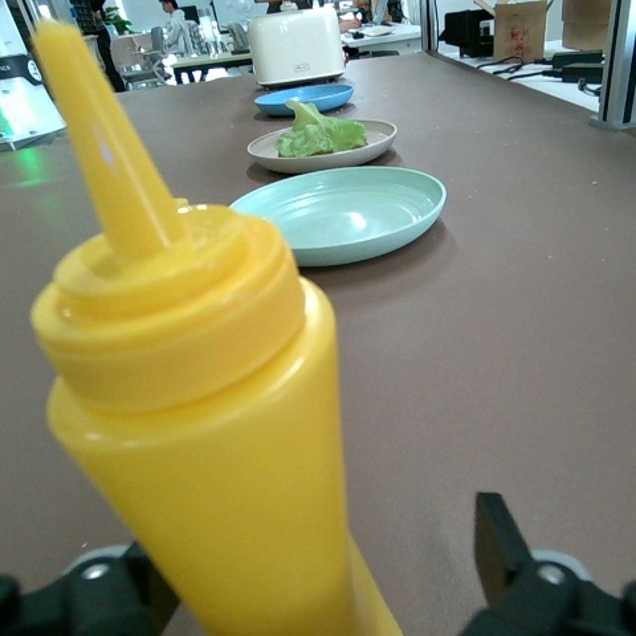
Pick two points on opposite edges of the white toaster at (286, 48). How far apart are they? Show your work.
Physical span ≈ 22.5 cm
Edge pixels: (252, 54), (340, 40)
Apparent span = √((340 - 252)² + (54 - 40)²) = 89 px
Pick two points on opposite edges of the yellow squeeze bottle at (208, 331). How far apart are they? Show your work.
Physical span ≈ 3.7 cm
Edge pixels: (54, 364), (329, 306)
Apparent span = √((329 - 54)² + (364 - 306)²) = 281 px
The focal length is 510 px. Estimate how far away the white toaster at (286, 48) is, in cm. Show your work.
Depth = focal length × physical span / apparent span = 510 × 22.5 / 89 = 128.9 cm
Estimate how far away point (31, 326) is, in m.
0.374
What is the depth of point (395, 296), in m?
0.358
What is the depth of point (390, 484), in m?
0.222
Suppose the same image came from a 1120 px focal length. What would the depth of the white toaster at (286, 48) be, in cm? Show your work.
Depth = focal length × physical span / apparent span = 1120 × 22.5 / 89 = 283.1 cm
